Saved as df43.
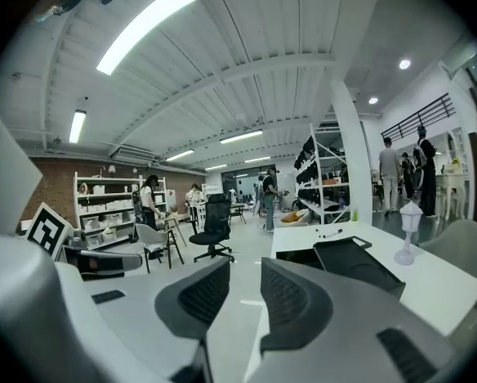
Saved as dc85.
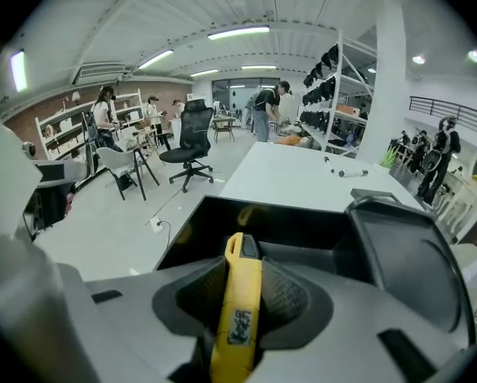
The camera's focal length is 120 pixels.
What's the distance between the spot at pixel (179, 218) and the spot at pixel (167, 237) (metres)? 0.24 m.
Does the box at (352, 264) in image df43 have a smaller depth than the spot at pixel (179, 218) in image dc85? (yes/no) Yes.
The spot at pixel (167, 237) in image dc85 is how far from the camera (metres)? 1.03 m.
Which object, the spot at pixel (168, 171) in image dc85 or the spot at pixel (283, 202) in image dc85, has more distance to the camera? The spot at pixel (168, 171) in image dc85.
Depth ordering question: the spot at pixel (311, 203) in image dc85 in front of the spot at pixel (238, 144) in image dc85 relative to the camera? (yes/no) Yes.
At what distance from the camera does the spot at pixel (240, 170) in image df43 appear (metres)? 5.24 m.
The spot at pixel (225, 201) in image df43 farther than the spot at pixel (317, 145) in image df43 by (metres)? 0.57 m.
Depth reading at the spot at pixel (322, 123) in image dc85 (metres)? 1.23 m.
